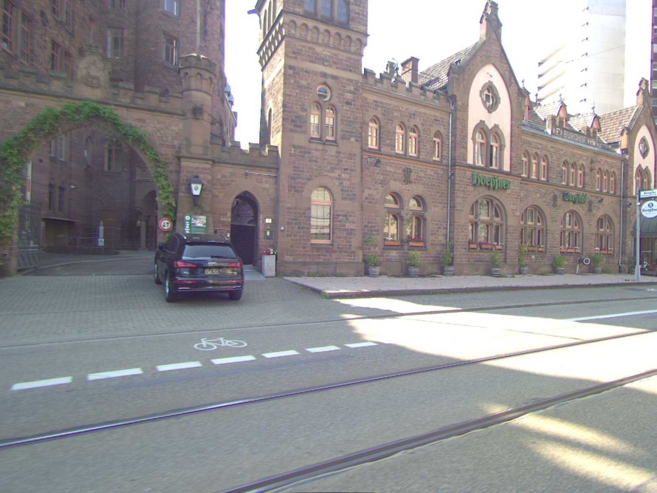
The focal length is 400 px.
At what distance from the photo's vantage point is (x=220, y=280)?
9.91 m

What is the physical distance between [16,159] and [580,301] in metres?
18.5

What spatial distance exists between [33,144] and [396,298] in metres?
12.0

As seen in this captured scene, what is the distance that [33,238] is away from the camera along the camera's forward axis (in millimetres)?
14752

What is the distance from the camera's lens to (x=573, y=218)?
26.3 meters

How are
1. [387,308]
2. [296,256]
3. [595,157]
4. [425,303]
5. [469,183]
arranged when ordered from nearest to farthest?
[387,308] → [425,303] → [296,256] → [469,183] → [595,157]

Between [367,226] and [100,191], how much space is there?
20093 millimetres

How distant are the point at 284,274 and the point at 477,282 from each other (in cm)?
771

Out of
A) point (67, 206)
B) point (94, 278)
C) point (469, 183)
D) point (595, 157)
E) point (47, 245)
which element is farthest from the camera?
point (595, 157)

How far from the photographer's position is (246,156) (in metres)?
15.4

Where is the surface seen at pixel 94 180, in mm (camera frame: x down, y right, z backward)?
(-4308, -15806, -27675)

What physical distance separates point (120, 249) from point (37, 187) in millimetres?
5523

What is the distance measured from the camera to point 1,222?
492 inches

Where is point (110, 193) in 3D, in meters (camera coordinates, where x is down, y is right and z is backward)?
(-3.45, -14.73, -27.71)

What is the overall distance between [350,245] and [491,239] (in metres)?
9.12

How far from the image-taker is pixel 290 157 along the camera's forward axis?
51.6 ft

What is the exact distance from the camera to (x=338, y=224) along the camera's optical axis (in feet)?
54.2

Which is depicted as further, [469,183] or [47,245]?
[47,245]

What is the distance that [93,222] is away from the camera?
27628 mm

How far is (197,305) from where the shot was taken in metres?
9.68

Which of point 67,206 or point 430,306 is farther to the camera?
point 67,206

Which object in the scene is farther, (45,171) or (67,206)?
(67,206)

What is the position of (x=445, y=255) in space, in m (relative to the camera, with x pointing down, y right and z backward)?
(0.40, 5.62, -19.25)
